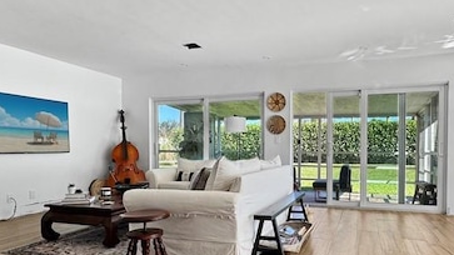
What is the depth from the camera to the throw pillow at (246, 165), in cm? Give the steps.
Edge pixels: (237, 167), (261, 162)
Physical size across the view ≈ 25.2 cm
Apparent size = √((261 − 237)² + (167 − 162)²) = 25 px
Focal length ≈ 320 px
Distance from the camera = focal length × physical size / apparent size = 320 × 25.2 / 25 = 322.6 cm
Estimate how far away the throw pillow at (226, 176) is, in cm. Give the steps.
Edge pixels: (224, 157), (224, 191)
Physical size across the view ≈ 31.1 cm
Apparent size = 191 − 157 = 34 px
Distance from the camera = focal length × physical size / apparent size = 320 × 31.1 / 34 = 292.7 cm
